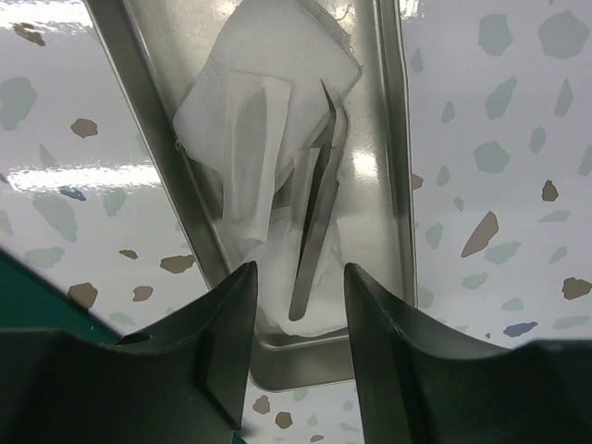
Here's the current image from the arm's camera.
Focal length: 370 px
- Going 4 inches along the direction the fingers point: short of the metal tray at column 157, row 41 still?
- No
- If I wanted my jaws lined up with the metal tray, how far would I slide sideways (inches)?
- Something like 2.0 inches left.
